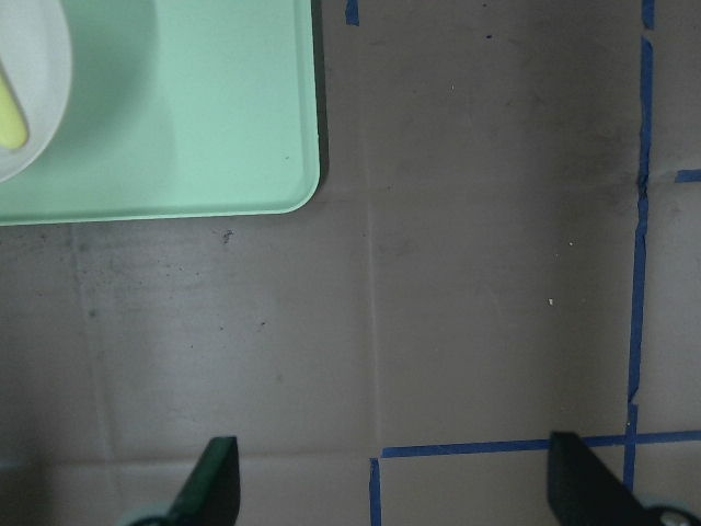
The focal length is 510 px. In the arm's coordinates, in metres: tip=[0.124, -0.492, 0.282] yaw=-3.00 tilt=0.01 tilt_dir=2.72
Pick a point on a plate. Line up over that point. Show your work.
Plate: pixel (35, 38)
Where the gripper would land: (367, 296)
Error right in the picture ≈ -0.258 m
Error up in the picture ≈ 0.217 m
Picture right, in the arm's axes = (cos(yaw), sin(yaw)) = (cos(-3.00), sin(-3.00)) = (-0.990, -0.141)
Picture up, in the arm's axes = (-sin(yaw), cos(yaw)) = (0.141, -0.990)
Move = error right · picture right + error up · picture up = -0.258 · (-0.990, -0.141) + 0.217 · (0.141, -0.990) = (0.286, -0.178) m
New position = tip + move = (0.124, -0.492) + (0.286, -0.178) = (0.410, -0.670) m
Distance to move = √(0.286² + (-0.178)²) = 0.337 m
Already lined up (within 0.02 m)? 0.337 ≥ 0.02, so no
